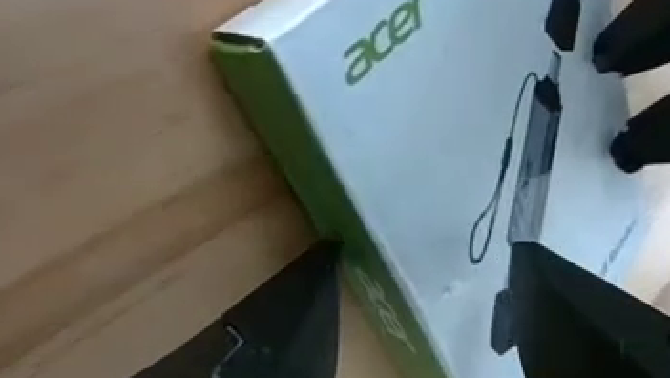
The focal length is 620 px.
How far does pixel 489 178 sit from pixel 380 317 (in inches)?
1.34

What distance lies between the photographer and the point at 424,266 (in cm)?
10.8

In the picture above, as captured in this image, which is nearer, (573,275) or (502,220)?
(573,275)

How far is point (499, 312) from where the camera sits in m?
0.128

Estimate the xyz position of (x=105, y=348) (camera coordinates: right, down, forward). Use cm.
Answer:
(-3.3, 2.3, 9.2)

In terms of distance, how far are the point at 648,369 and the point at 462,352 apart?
6.1cm

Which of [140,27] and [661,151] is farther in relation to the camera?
[661,151]

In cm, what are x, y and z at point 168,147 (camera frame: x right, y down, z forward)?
(-2.4, -0.6, 9.1)

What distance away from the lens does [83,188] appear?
8.5 centimetres

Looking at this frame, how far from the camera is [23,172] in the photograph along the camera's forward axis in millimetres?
80

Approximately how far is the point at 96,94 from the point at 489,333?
0.088 m

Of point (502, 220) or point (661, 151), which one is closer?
point (502, 220)

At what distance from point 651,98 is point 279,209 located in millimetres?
139

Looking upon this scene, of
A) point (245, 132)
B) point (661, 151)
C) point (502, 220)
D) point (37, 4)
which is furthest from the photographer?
point (661, 151)

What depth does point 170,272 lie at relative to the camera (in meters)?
0.096

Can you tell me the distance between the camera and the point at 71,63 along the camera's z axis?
8.0 centimetres

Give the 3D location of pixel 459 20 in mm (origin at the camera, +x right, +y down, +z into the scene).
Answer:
(20, -28, 99)

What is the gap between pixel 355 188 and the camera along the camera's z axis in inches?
3.68

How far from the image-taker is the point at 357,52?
0.087 meters

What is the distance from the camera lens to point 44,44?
78mm

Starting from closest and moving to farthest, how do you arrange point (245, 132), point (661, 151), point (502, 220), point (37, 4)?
point (37, 4) → point (245, 132) → point (502, 220) → point (661, 151)

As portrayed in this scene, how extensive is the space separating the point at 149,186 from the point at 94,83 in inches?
0.65
